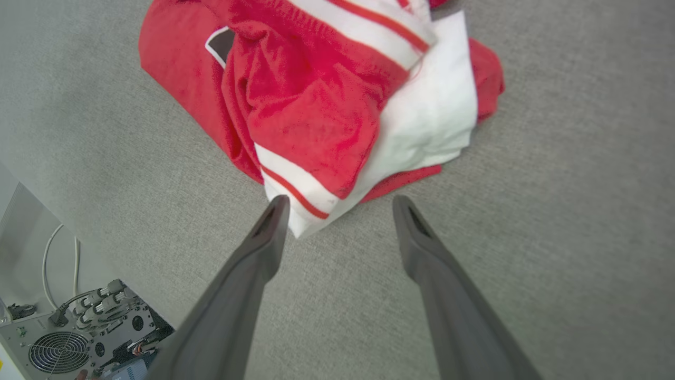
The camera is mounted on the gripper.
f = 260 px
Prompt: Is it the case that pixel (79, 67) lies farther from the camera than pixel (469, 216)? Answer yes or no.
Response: Yes.

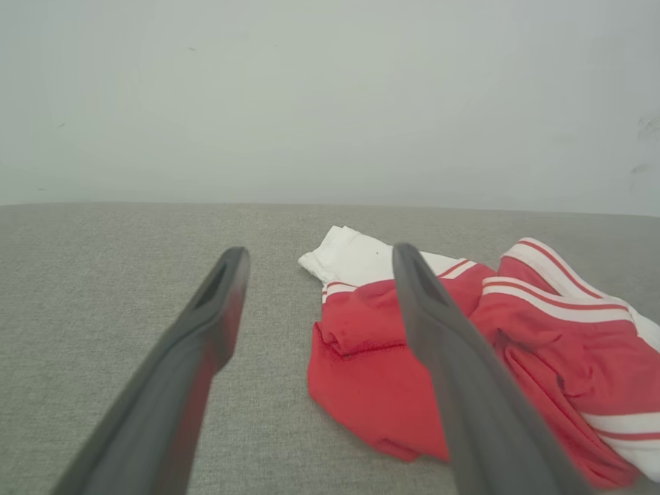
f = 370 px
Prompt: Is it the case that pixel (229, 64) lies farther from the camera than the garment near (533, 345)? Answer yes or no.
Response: Yes.

